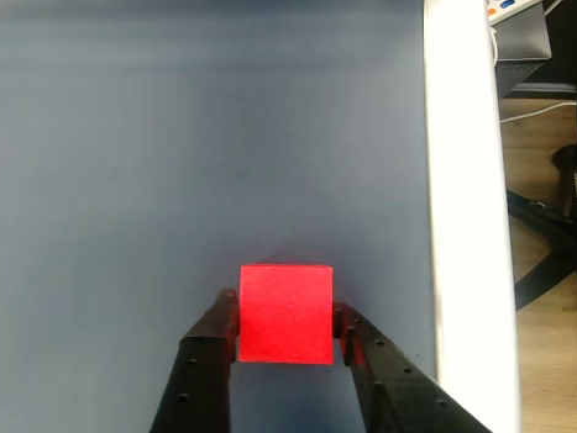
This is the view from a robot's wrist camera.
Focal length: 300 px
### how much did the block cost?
can't tell from the photo

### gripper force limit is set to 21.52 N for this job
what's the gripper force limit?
21.52 N

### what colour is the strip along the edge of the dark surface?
white

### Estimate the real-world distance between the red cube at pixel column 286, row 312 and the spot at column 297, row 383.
5.3 cm.

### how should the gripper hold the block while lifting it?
squeeze gently on two opposite sides

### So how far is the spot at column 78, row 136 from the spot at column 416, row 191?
20.7 cm.

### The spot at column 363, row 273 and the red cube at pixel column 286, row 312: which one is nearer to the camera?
The red cube at pixel column 286, row 312.

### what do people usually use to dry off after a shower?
a towel

